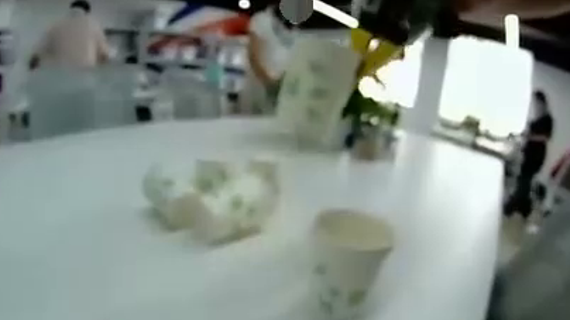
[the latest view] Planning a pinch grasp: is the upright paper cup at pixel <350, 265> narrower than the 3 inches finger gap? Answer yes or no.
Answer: yes
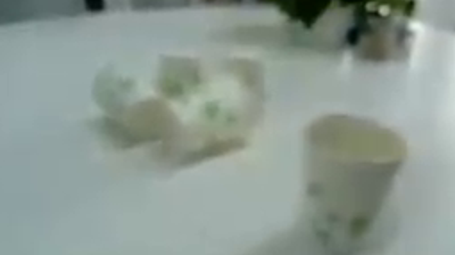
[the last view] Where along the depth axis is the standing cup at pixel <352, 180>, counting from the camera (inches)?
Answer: 9.1 inches or so.
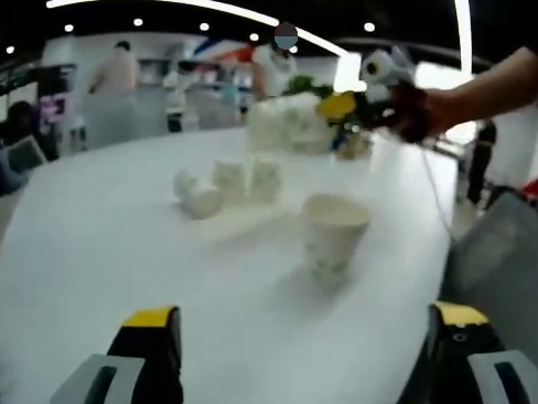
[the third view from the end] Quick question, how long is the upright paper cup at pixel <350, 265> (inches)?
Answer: Roughly 4.0 inches.
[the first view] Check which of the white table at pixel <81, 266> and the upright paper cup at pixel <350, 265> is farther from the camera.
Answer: The white table, I'd say.
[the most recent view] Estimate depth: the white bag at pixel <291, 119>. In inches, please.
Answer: 10.5 inches or so.
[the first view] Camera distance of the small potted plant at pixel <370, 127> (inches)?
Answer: Looks like 34.1 inches.
